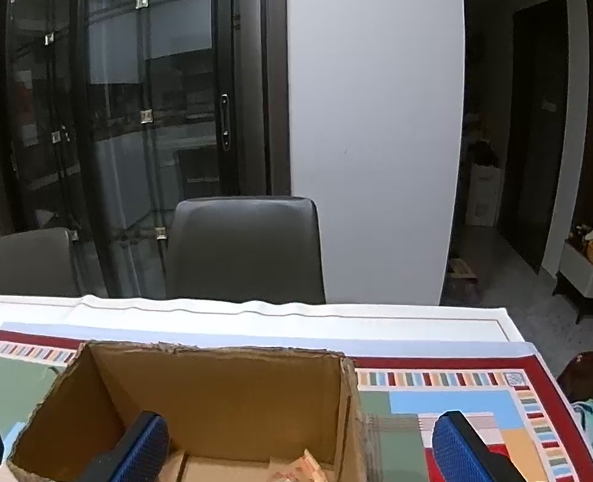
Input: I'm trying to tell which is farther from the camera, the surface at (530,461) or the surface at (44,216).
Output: The surface at (44,216).
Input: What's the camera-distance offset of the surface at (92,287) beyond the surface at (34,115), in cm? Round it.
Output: Roughly 33 centimeters.
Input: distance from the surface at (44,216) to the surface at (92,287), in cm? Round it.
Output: Roughly 48 centimeters.
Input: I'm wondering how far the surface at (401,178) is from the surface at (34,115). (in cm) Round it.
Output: Roughly 170 centimeters.
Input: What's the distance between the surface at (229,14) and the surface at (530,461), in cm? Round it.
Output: Roughly 149 centimeters.
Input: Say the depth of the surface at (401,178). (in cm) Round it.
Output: Roughly 127 centimeters.
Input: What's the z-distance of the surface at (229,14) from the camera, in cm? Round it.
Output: Roughly 120 centimeters.
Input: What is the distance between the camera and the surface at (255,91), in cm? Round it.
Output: Roughly 130 centimeters.
